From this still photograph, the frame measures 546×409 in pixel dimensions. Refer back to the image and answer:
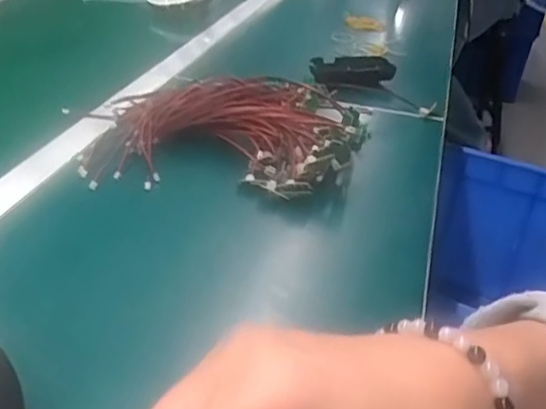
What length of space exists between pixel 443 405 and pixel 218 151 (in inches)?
16.07

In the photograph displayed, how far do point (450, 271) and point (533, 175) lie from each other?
0.742ft

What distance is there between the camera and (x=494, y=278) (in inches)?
39.45

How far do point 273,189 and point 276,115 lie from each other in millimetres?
90

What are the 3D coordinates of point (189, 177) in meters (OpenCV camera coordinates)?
(-0.078, -0.025, 0.530)

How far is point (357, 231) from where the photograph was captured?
0.51 m

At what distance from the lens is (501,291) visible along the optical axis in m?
1.00

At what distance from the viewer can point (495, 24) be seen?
1.88 m

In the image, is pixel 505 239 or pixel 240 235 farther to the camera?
pixel 505 239

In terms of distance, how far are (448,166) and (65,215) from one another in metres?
0.67

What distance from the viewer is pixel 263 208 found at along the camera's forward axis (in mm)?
513

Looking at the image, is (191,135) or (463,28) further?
(463,28)

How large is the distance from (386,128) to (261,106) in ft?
0.57

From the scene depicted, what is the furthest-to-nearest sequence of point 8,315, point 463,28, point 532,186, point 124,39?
1. point 463,28
2. point 124,39
3. point 532,186
4. point 8,315

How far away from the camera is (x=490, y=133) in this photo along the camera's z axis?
6.593ft

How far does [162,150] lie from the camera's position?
0.55 m

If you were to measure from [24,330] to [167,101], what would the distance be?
29.0 centimetres

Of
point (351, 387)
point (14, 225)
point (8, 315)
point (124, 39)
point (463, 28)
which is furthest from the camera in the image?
point (463, 28)

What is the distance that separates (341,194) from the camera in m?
0.55

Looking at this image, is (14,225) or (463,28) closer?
(14,225)

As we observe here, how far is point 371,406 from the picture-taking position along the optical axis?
0.528ft

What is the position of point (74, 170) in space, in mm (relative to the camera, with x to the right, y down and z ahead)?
(-187, -32, 533)

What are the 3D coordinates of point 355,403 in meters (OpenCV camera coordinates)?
(0.023, 0.056, 0.160)
